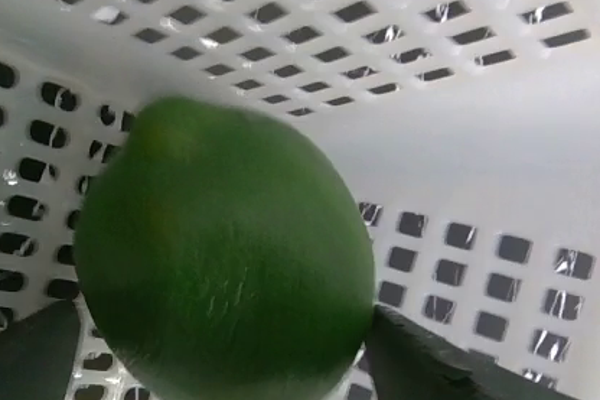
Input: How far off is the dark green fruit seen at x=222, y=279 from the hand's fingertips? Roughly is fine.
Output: 2 in
